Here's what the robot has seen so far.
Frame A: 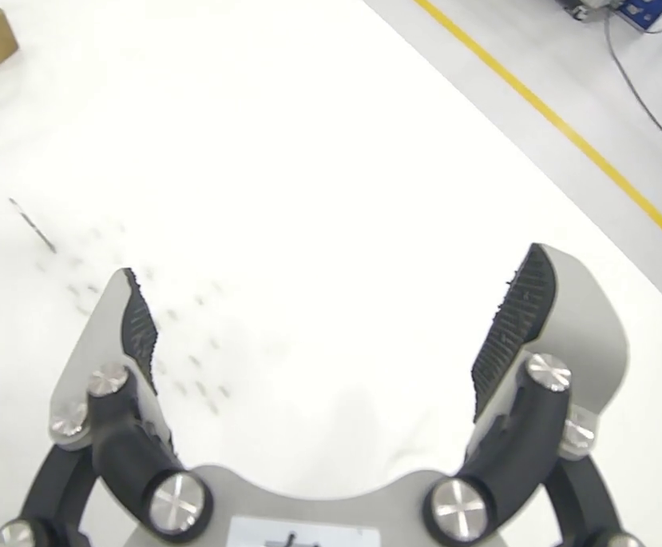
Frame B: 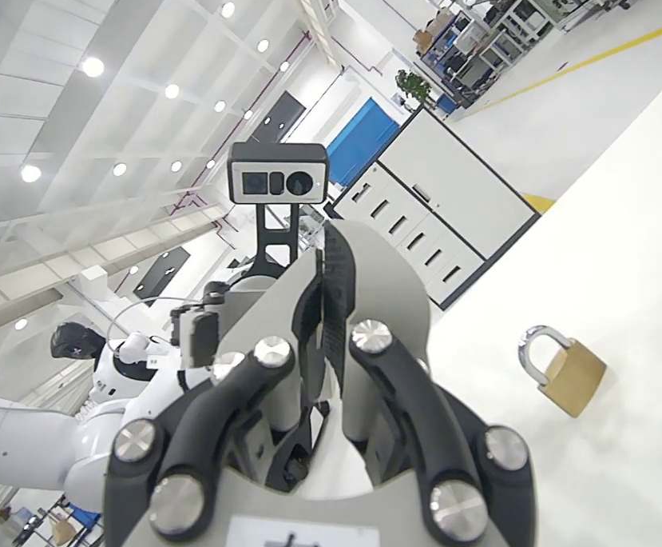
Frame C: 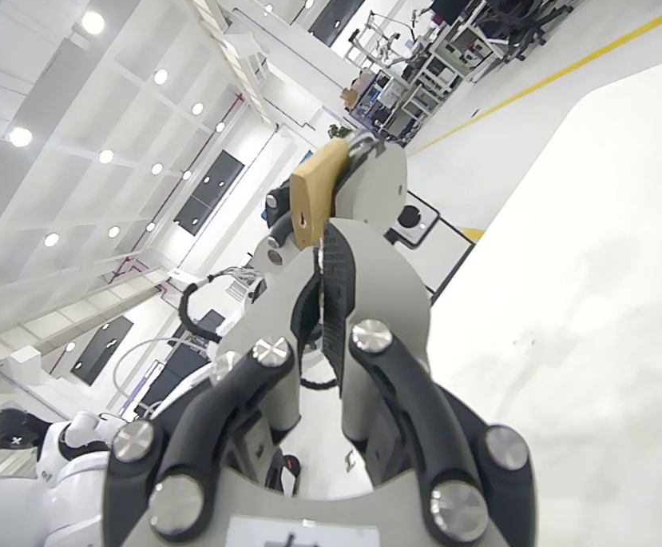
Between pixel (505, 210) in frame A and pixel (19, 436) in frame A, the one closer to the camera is pixel (19, 436) in frame A.
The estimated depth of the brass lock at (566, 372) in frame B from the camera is 27.3 cm.
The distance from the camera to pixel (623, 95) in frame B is 231.2 cm.
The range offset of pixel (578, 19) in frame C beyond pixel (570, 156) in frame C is 267.4 cm.
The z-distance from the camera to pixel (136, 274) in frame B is 602.5 cm.
